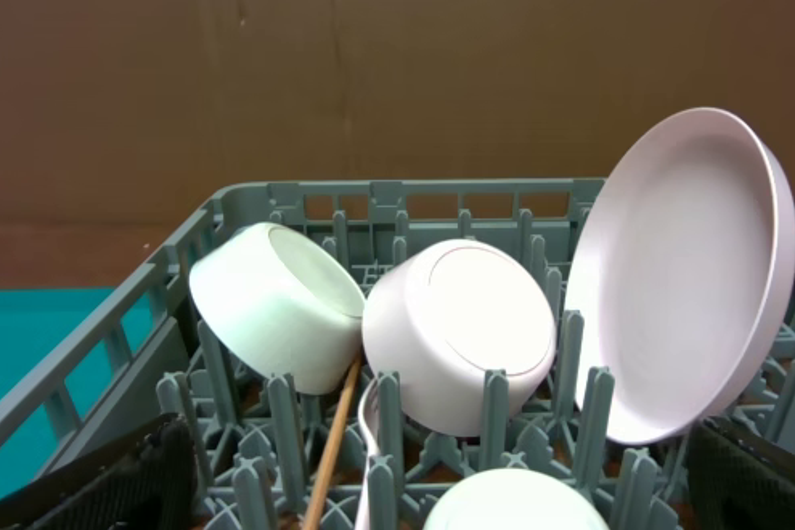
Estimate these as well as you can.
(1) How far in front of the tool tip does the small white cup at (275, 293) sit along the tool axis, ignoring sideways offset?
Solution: 17.8cm
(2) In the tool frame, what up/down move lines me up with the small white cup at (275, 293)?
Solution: Down by 6.8cm
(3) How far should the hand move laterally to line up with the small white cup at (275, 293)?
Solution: Left by 9.1cm
